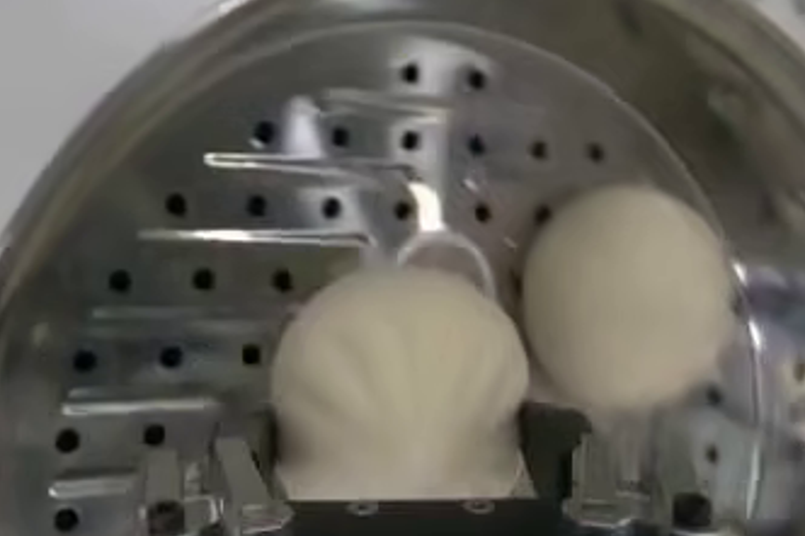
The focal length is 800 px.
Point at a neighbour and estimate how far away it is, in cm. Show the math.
Pixel: (626, 294)
Endpoints: (600, 187), (654, 406)
Size in pixels = sqrt((654 - 600)**2 + (406 - 187)**2) = 226 px
Real size ~ 7.6 cm
Depth = focal length * real size / size in pixels = 800 * 7.6 / 226 = 26.9 cm
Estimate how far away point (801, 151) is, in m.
0.255
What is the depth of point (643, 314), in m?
0.260
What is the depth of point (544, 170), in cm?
28.6
